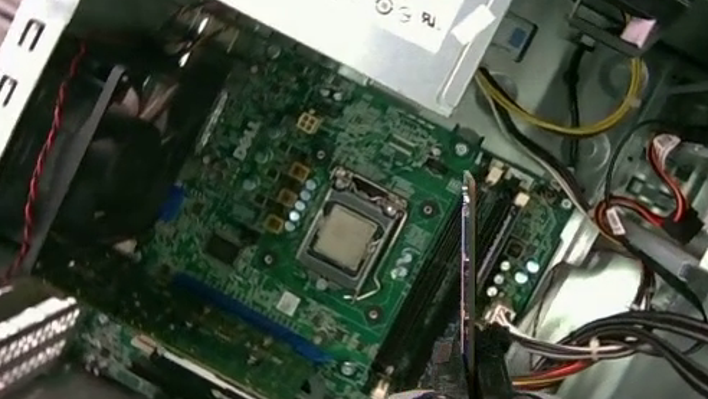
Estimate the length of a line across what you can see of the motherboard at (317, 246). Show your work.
True span ≈ 25.0 cm
Opposite edges: (161, 397), (441, 127)
Span in pixels = sqrt((441 - 161)^2 + (397 - 127)^2) = 389 px
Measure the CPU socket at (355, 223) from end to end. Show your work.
True span ≈ 6.6 cm
Opposite edges: (329, 280), (374, 185)
Span in pixels = sqrt((374 - 329)^2 + (280 - 185)^2) = 105 px
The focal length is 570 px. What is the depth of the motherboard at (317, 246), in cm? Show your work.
Depth = focal length * true span / span in pixels = 570 * 25.0 / 389 = 36.6 cm
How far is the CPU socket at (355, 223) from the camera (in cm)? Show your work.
Depth = focal length * true span / span in pixels = 570 * 6.6 / 105 = 35.8 cm
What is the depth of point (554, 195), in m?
0.349
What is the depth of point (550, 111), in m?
0.359
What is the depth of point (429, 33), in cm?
21.0
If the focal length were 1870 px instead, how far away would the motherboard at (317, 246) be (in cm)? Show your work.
Depth = focal length * true span / span in pixels = 1870 * 25.0 / 389 = 120.2 cm
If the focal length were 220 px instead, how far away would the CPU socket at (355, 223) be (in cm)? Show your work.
Depth = focal length * true span / span in pixels = 220 * 6.6 / 105 = 13.8 cm
